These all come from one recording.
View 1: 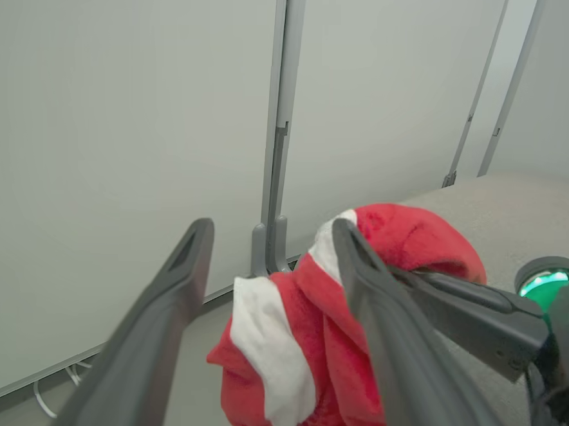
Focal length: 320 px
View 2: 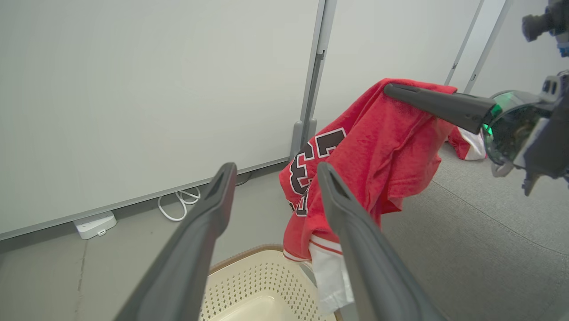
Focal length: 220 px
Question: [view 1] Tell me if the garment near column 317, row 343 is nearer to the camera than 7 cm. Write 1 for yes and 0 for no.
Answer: 0

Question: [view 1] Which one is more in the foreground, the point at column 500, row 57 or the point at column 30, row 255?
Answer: The point at column 30, row 255

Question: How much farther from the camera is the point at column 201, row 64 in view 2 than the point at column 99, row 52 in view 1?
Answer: 11.6 cm

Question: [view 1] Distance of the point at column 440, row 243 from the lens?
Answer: About 15.2 cm

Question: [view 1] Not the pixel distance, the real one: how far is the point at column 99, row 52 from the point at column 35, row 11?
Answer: About 8.6 cm

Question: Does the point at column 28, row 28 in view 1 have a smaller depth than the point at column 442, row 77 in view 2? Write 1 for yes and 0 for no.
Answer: 1

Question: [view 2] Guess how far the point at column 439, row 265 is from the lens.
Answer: About 39.3 cm

